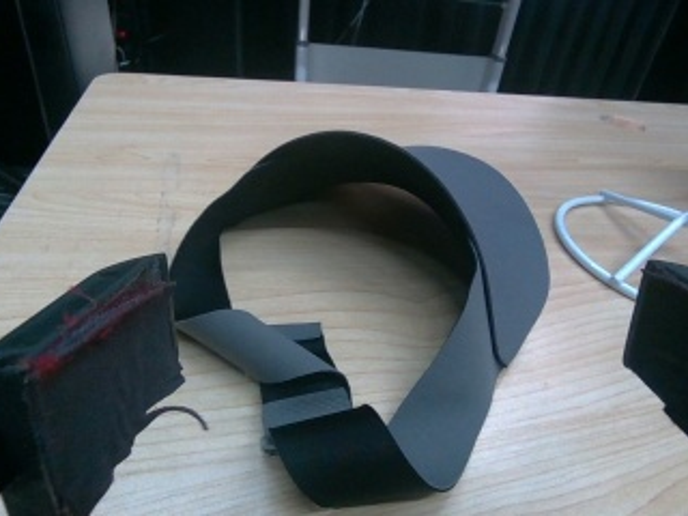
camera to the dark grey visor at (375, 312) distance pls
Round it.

The camera is 22cm from the dark grey visor at (375, 312).

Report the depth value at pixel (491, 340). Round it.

Approximately 18cm.

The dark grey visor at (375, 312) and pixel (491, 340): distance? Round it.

Close to 6cm.

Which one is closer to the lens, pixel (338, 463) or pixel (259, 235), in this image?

It looks like pixel (338, 463) is nearer.

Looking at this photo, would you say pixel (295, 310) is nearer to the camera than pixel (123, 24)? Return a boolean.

True

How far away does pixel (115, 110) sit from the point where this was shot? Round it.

38cm.

